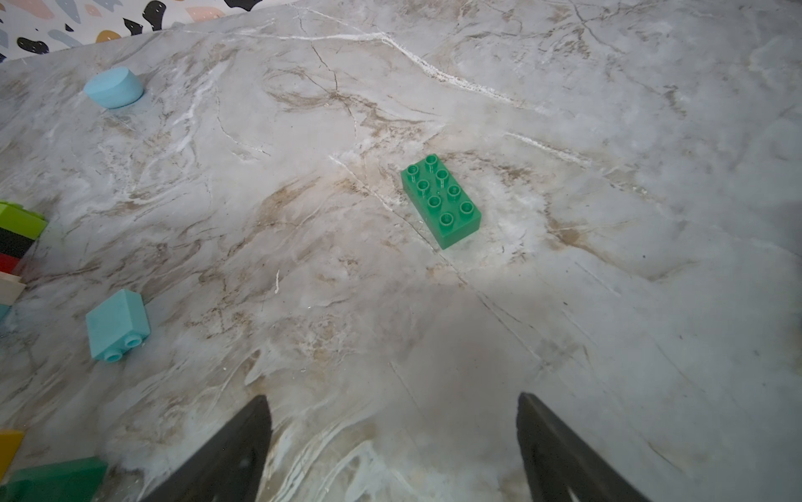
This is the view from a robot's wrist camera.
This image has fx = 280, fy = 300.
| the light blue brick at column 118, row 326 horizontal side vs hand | Left |
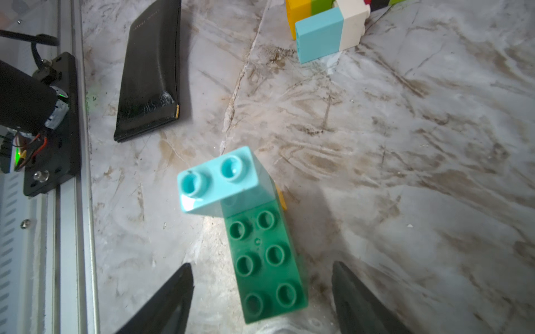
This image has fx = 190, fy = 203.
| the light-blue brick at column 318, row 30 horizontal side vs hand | Right |
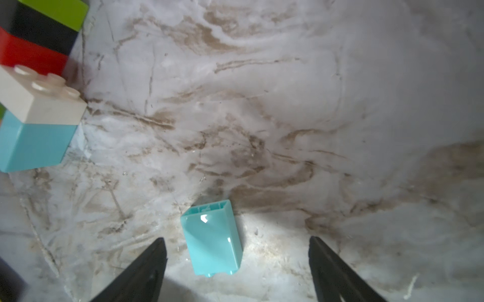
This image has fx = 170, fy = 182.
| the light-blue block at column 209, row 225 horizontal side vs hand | Left |
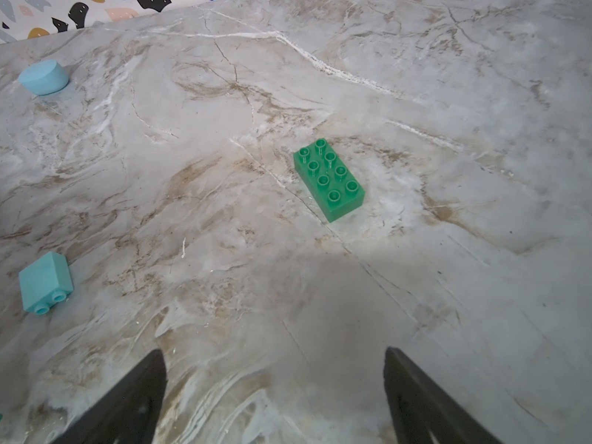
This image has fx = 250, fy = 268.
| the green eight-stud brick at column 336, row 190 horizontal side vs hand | Right |
